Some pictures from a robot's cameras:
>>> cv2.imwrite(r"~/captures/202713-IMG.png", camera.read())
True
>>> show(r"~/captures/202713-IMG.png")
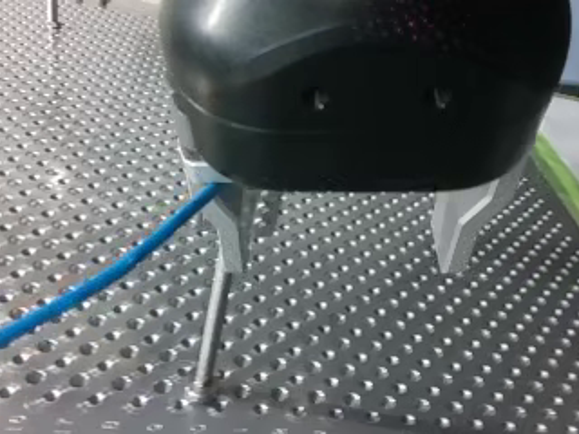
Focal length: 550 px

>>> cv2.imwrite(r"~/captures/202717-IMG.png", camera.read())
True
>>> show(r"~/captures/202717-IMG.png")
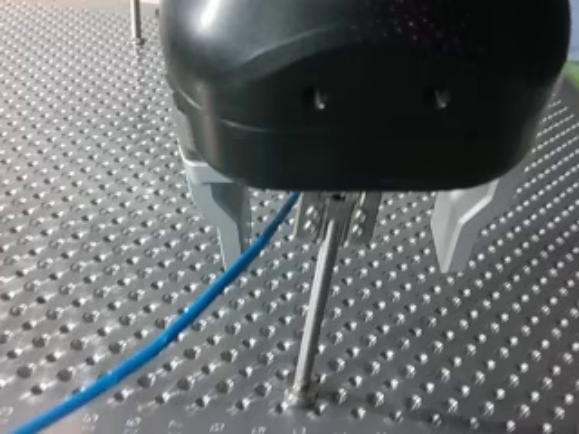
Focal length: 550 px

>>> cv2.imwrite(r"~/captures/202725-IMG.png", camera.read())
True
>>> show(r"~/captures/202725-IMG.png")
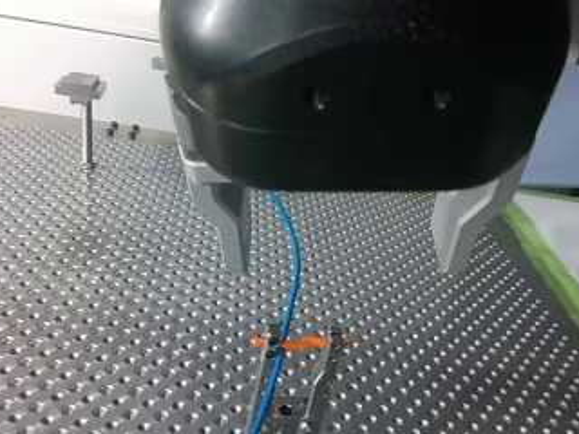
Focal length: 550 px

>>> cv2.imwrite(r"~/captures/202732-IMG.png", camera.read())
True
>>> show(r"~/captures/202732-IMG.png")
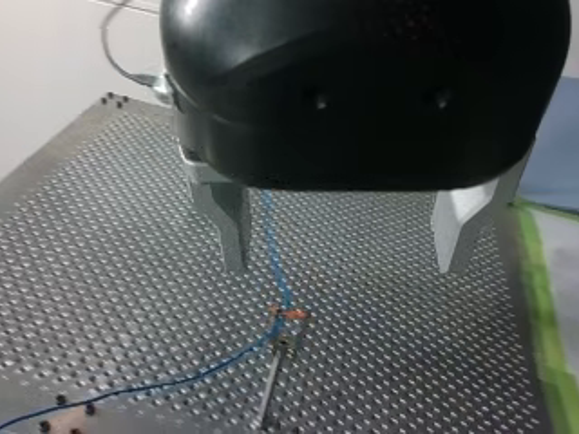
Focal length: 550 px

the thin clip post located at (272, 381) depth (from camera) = 52.7 centimeters
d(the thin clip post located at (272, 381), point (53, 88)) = 142.6 centimeters
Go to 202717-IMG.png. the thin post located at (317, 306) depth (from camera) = 24.6 centimeters
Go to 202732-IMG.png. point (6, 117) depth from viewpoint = 174.6 centimeters
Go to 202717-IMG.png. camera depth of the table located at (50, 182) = 41.8 centimeters
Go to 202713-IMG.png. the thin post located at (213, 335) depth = 25.4 centimeters
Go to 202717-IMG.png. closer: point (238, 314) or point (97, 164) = point (238, 314)
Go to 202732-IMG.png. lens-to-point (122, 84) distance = 161.7 centimeters
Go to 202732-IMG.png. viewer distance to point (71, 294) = 66.2 centimeters
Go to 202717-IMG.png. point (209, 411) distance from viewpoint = 27.2 centimeters
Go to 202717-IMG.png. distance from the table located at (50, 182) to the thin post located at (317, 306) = 26.6 centimeters
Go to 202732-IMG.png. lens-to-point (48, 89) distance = 166.7 centimeters
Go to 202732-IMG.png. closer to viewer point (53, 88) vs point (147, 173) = point (147, 173)
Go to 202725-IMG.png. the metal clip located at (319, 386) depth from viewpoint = 22.4 centimeters
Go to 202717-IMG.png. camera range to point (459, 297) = 36.0 centimeters
